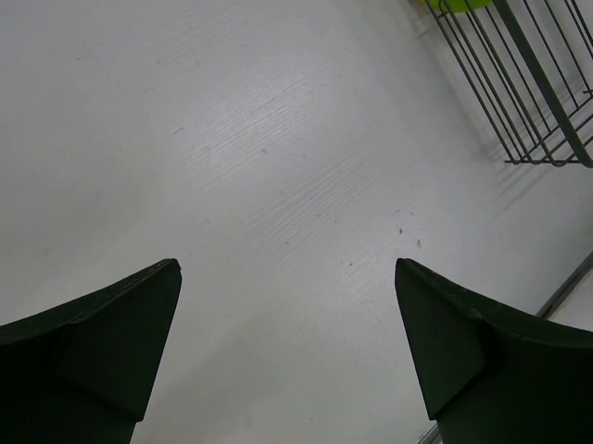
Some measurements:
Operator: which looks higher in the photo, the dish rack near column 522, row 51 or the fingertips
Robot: the dish rack near column 522, row 51
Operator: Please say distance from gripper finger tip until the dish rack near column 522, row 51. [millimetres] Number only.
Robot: 324
